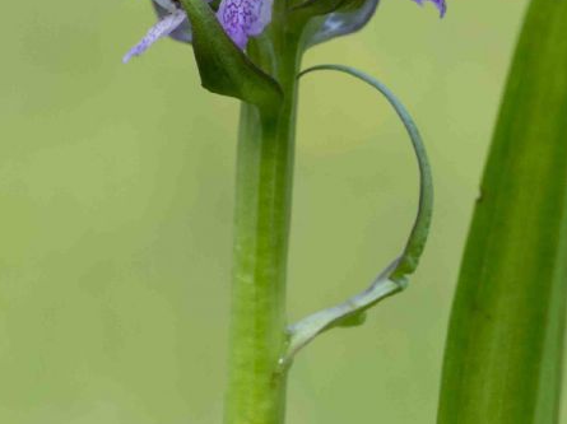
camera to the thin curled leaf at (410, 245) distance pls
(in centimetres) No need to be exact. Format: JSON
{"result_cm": 26}
